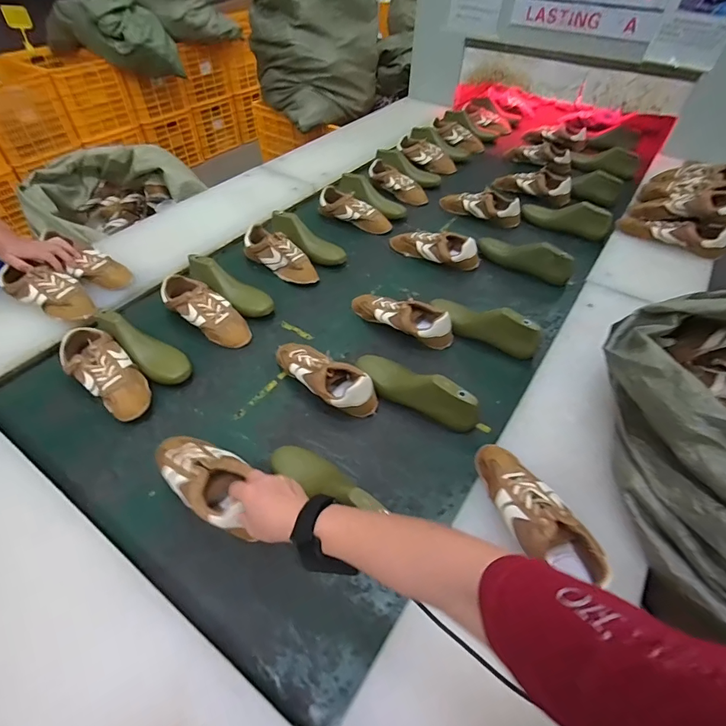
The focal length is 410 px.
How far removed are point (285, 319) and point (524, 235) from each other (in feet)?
2.648

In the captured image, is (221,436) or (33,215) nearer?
(221,436)

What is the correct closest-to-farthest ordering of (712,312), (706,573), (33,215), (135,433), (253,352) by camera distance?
(706,573)
(712,312)
(135,433)
(253,352)
(33,215)

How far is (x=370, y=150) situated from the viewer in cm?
149.4

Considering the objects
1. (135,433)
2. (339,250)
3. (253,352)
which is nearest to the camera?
(135,433)

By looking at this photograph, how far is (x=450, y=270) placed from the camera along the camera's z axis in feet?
3.591

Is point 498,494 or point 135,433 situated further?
point 135,433

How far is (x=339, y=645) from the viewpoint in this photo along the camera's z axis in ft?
1.751

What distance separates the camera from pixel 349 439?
28.66 inches

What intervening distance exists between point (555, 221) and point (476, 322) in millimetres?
601

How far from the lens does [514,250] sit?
1058 millimetres

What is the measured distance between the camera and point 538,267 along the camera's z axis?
1.035m

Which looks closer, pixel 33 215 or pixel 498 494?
pixel 498 494

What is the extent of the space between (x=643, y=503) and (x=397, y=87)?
223.1 cm

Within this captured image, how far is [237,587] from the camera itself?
572 mm

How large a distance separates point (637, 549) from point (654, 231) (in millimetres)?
906

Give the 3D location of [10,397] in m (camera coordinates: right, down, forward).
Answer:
(-0.648, 0.064, 0.754)

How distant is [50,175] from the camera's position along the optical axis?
1424mm

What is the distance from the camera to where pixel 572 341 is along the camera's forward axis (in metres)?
0.810

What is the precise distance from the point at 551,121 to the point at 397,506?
2.195 metres

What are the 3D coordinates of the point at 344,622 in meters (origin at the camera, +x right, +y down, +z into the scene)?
(-0.024, 0.349, 0.549)

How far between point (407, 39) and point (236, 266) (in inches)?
73.46

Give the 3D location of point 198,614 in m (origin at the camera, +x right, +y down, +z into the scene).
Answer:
(-0.221, 0.339, 0.551)
